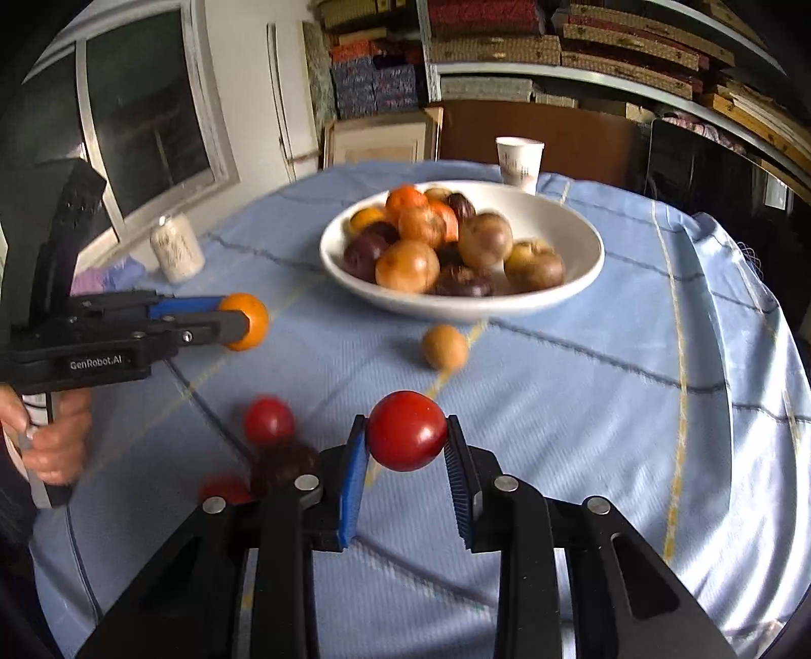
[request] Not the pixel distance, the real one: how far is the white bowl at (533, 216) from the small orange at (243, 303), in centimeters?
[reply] 30.3
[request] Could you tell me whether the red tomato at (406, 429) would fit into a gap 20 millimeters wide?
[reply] Nope
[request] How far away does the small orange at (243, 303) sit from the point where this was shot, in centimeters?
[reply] 17.0
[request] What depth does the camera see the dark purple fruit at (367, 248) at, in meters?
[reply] 0.226
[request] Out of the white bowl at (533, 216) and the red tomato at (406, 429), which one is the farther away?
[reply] white bowl
